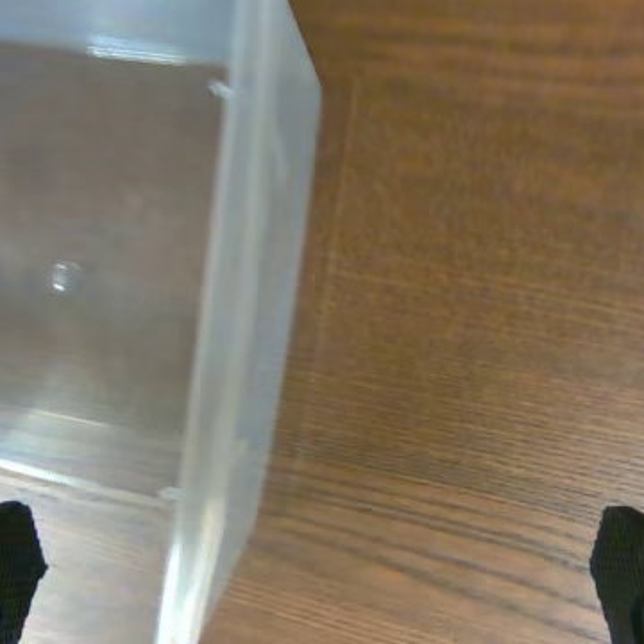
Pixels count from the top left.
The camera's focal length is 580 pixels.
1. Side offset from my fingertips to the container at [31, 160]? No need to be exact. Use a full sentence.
To be in line with the container at [31, 160], the fingertips should slide 11cm left.
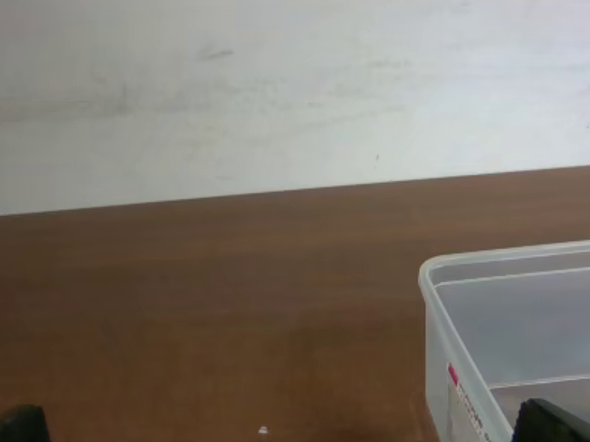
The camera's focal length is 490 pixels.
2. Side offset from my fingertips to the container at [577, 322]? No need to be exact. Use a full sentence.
To be in line with the container at [577, 322], the fingertips should slide 18cm right.
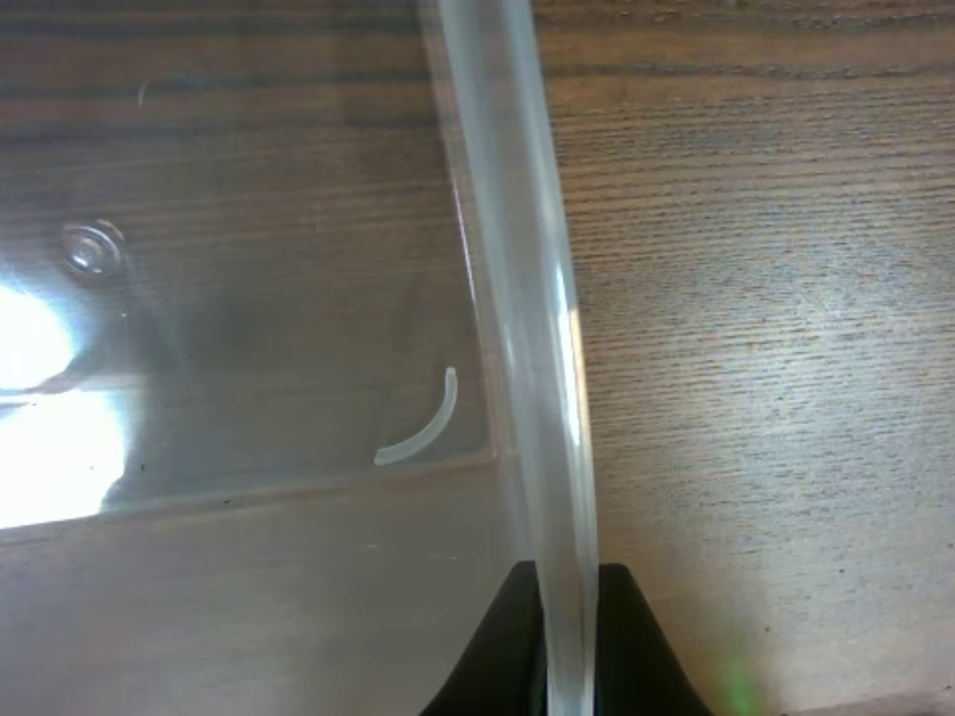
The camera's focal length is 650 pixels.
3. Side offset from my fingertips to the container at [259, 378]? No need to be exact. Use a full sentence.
To be in line with the container at [259, 378], the fingertips should slide 8cm left.
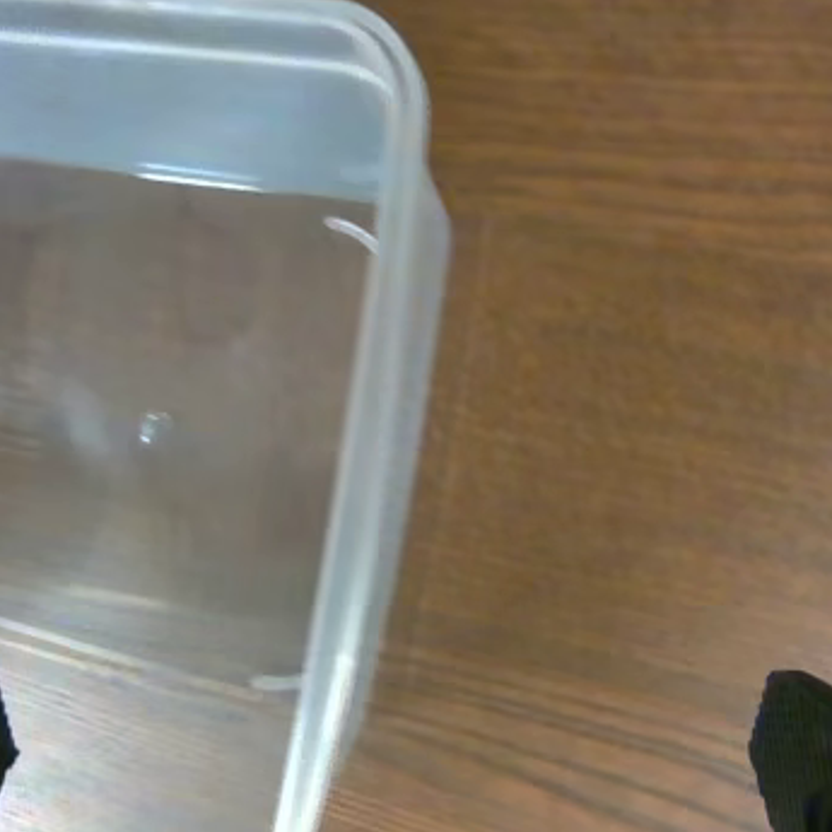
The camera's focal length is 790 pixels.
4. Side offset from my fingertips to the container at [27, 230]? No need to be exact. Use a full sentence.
To be in line with the container at [27, 230], the fingertips should slide 12cm left.
